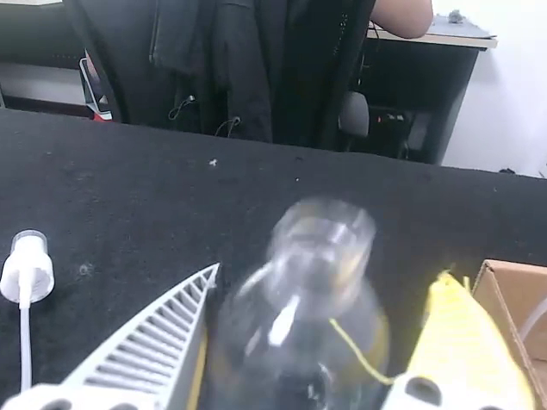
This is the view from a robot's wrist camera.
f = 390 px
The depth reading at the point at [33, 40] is 1.745 metres.
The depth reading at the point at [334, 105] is 0.621 metres.
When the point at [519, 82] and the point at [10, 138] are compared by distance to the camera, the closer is the point at [10, 138].
